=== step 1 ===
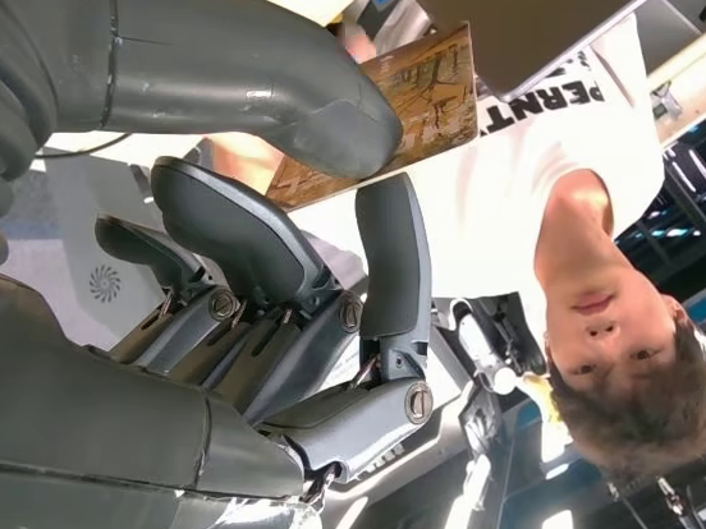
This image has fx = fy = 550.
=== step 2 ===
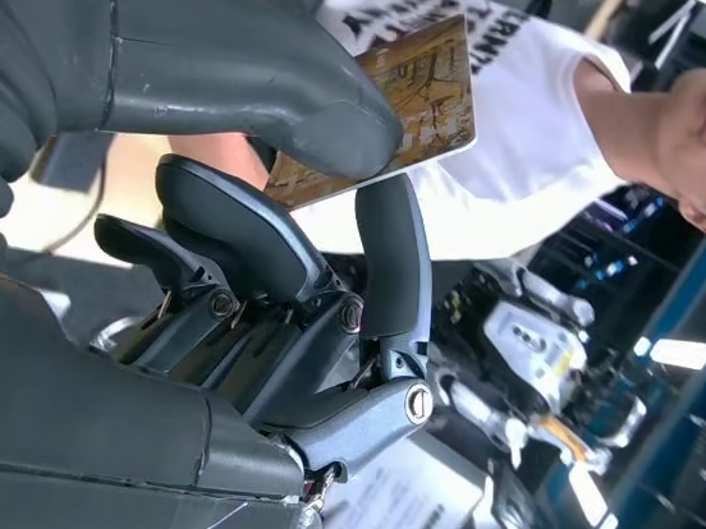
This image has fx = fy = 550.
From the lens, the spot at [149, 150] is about 53.9 cm away.
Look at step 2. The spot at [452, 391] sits 192.1 cm from the camera.
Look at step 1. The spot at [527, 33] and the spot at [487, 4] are 2.2 cm apart.
